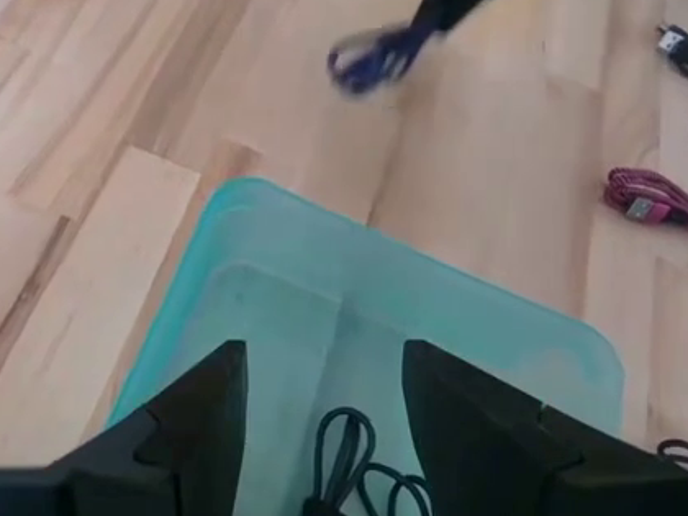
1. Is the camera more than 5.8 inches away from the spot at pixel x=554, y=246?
Yes
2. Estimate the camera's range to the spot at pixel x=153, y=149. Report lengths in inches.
10.8 inches, roughly.
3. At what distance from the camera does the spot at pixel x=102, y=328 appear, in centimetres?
That's 23.3 centimetres.
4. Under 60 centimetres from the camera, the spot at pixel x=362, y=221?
Yes
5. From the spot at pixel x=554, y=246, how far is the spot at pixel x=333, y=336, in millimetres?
About 156 millimetres apart.
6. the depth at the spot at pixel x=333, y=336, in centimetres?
Roughly 26.9 centimetres.
